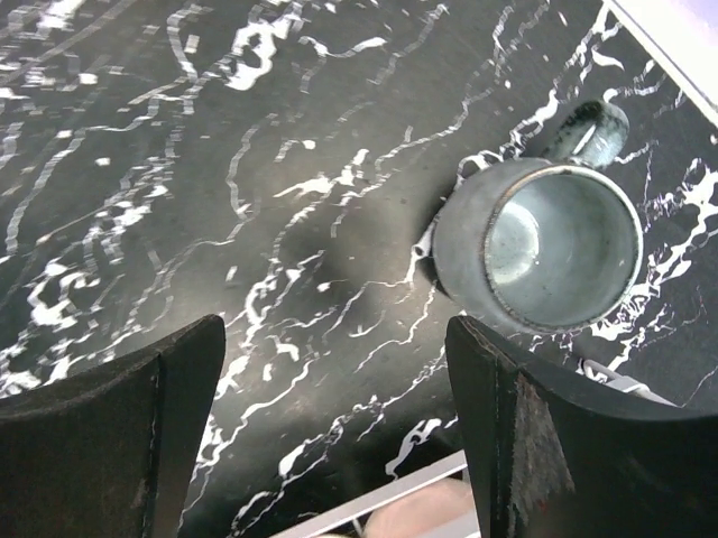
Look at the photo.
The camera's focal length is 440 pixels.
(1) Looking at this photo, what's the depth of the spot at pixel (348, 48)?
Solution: 0.271 meters.
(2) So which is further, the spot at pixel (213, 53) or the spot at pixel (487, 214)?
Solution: The spot at pixel (213, 53).
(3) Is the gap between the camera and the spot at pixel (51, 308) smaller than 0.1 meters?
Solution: No.
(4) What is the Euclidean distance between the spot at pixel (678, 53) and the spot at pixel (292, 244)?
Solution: 0.281 meters.
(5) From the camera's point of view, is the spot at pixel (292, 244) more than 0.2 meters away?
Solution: Yes.
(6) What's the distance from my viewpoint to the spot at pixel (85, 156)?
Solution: 0.266 meters.
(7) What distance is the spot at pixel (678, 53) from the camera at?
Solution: 0.286 meters.
